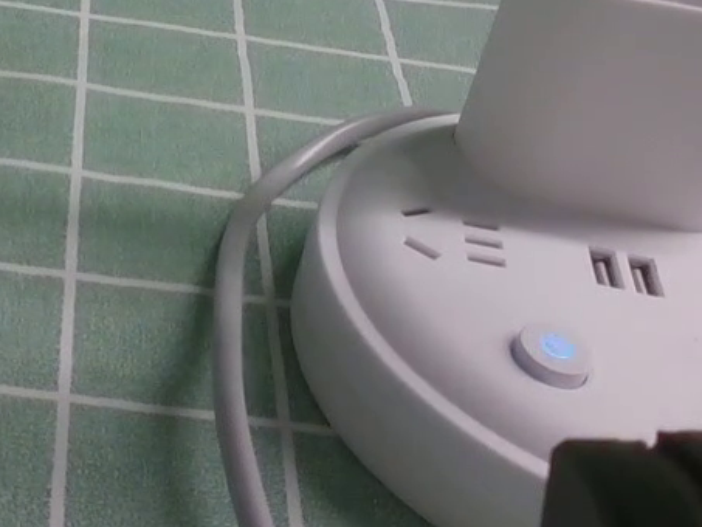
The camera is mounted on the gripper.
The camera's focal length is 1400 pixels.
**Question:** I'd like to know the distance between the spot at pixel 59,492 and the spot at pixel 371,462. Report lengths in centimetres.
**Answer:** 6.6 cm

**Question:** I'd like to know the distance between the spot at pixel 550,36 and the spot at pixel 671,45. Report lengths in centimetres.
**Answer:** 2.5 cm

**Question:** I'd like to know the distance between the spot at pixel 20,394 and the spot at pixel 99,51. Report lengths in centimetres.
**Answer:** 14.3 cm

